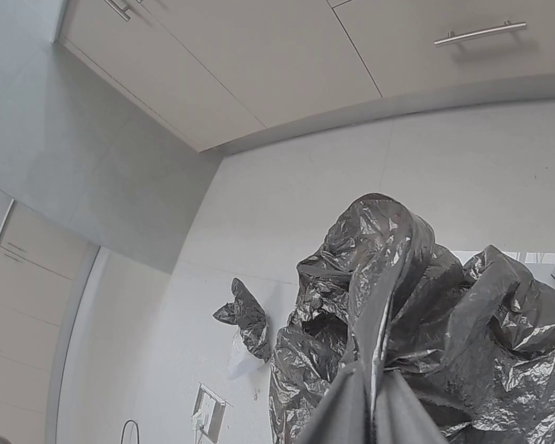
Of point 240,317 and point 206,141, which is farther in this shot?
point 206,141

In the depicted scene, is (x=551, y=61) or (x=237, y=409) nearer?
(x=551, y=61)

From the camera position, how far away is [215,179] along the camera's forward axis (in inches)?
45.24

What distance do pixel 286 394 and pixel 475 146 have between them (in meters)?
0.545

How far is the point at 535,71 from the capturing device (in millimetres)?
294

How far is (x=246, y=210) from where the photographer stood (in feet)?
2.896

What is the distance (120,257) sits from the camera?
3.020 ft

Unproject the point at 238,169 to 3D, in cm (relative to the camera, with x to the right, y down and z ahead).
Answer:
(-15.0, -19.7, 105.0)

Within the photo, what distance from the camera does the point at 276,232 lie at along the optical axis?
736mm

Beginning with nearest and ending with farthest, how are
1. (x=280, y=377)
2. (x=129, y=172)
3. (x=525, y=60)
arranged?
(x=280, y=377) < (x=525, y=60) < (x=129, y=172)

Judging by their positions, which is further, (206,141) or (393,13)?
(206,141)

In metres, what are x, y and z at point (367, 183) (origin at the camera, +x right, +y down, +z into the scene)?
(0.202, -0.089, 0.597)

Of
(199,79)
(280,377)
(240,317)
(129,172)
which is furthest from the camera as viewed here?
(129,172)

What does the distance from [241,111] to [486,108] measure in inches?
25.31

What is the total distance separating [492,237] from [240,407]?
0.644 meters

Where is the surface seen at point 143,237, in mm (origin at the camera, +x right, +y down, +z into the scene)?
(-478, 51, 972)

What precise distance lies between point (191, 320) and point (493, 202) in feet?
2.833

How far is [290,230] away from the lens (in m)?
0.702

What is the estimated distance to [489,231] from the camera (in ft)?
1.195

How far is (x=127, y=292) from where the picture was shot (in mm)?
937

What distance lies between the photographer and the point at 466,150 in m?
0.455

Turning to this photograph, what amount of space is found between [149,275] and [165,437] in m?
0.538

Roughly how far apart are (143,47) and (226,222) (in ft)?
1.865
